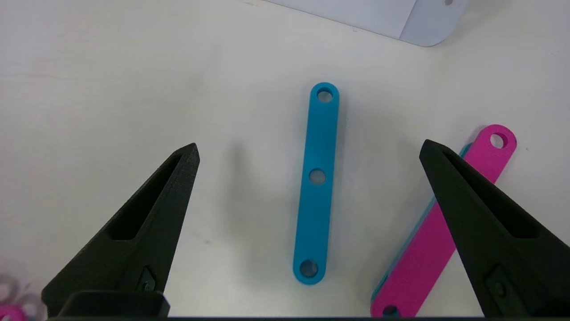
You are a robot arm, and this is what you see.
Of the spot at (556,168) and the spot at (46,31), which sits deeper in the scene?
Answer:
The spot at (46,31).
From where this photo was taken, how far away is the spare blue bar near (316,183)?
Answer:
~17.2 centimeters.
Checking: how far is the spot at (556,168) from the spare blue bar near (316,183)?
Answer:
~14.6 centimeters.
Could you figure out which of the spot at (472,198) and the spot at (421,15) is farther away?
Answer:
The spot at (421,15).
